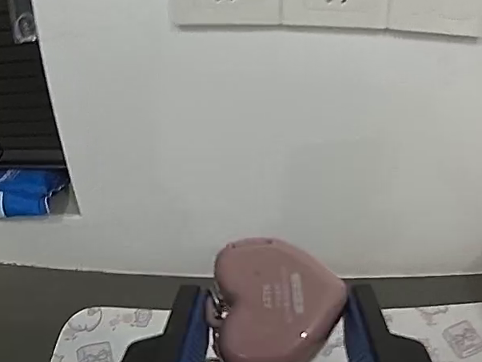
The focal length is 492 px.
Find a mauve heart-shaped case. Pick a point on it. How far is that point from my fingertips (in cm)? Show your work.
Where the fingertips would meet: at (275, 299), depth ~ 13.1 cm
Mauve heart-shaped case: at (274, 318), depth ~ 10.9 cm
Forward = object depth - fingertip depth = 10.9 - 13.1 = -2.2 cm
Right of the fingertips ~ 0.0 cm
Down from the fingertips ~ -0.1 cm
Distance = sqrt(forward**2 + right**2 + down**2) = sqrt((-2.2)**2 + 0.0**2 + (-0.1)**2) = 2.2 cm
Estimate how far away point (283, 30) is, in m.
0.38
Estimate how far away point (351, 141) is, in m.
0.45
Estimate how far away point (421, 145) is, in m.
0.45
